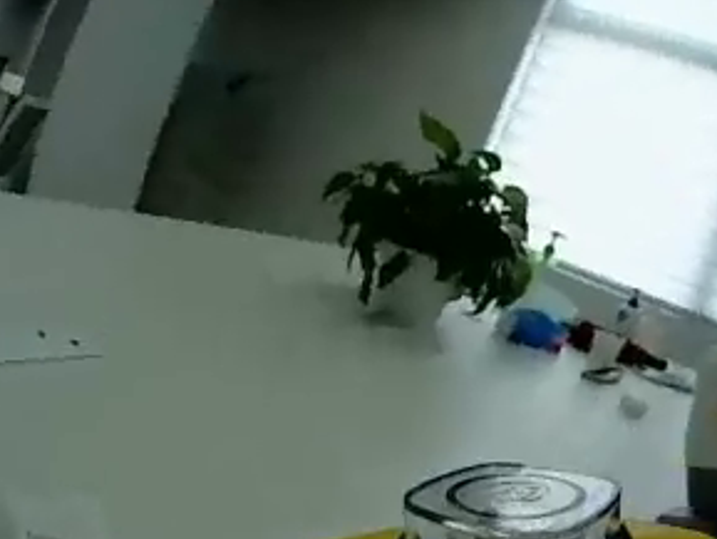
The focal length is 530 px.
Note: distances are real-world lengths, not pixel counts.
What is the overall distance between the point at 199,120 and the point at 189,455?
3.659m

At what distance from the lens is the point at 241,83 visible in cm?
344.1

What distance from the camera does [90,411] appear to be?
342 millimetres

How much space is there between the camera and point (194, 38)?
9.241 ft

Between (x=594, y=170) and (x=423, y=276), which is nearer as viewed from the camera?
(x=423, y=276)

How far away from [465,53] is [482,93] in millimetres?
269

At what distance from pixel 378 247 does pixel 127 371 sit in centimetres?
54.5

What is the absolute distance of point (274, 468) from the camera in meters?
0.362

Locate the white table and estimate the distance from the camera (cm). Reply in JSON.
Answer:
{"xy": [204, 388], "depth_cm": 44.7}

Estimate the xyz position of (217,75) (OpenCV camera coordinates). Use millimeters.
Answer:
(-1105, -1379, 3594)

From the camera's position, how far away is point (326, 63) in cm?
306.6

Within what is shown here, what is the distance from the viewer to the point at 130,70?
259.8cm

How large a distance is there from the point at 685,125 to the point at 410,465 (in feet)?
7.400

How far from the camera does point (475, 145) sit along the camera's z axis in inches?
98.46

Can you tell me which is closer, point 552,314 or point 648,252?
point 552,314

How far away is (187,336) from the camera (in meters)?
0.542

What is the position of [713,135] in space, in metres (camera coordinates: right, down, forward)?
(1.541, -0.632, 1.901)

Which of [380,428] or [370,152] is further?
[370,152]
